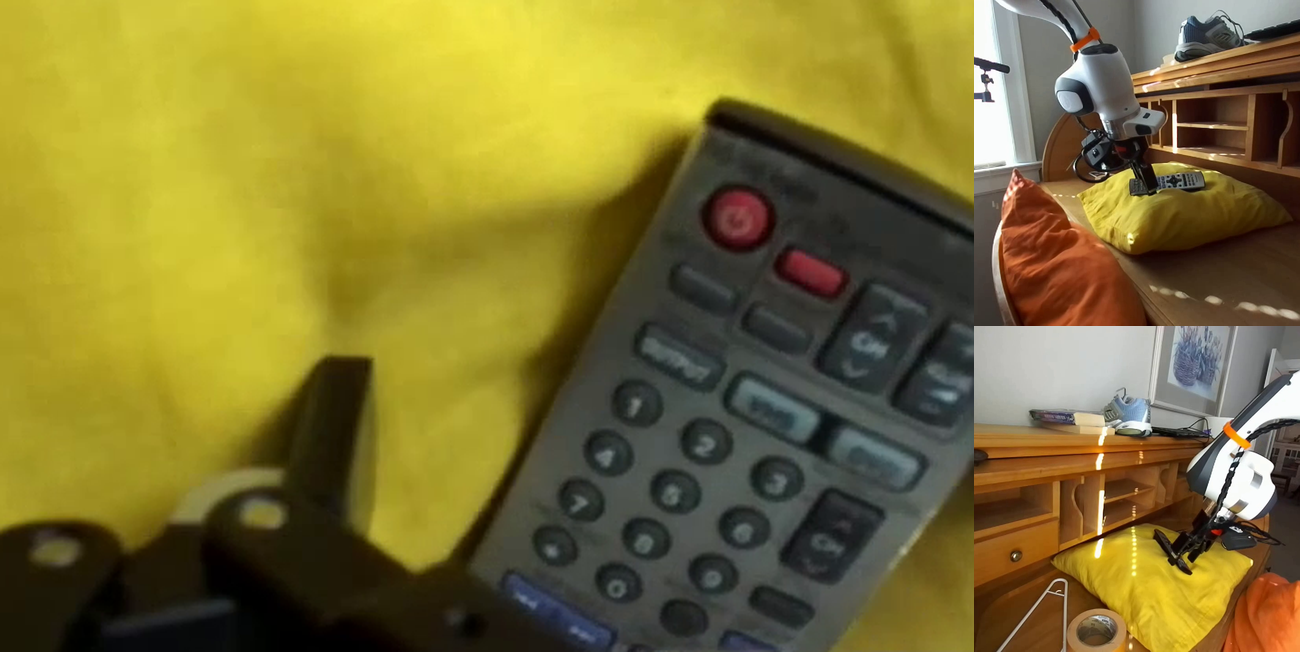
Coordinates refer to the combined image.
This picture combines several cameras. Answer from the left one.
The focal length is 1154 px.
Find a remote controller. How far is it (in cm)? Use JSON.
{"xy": [782, 398], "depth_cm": 14.6}
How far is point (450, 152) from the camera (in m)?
0.146
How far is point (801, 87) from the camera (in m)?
0.162
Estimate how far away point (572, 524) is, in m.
0.159
